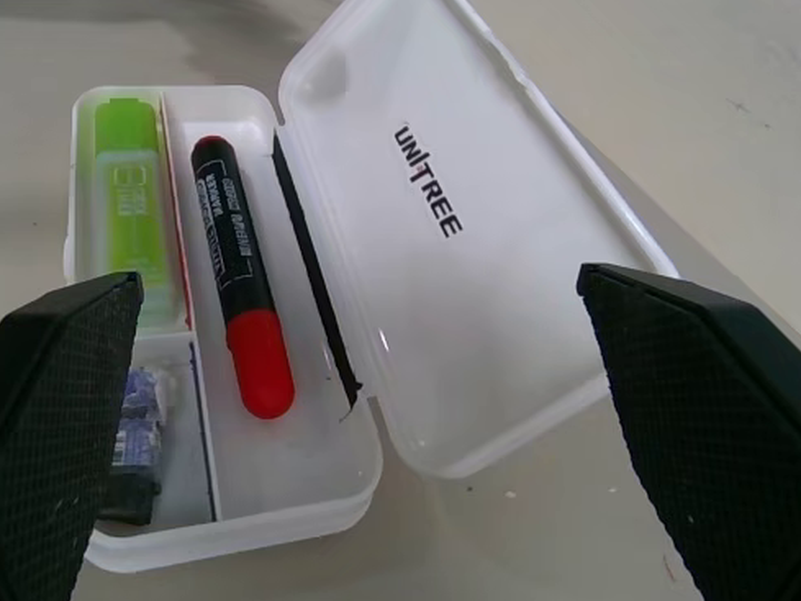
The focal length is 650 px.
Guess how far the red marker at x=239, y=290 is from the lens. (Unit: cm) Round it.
23 cm.

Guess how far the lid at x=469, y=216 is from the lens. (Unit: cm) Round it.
19 cm.

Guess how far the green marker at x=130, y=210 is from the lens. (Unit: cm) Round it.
24 cm.

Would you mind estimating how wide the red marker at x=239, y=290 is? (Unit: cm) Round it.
2 cm.

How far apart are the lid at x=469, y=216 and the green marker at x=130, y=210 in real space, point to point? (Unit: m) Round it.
0.13 m.

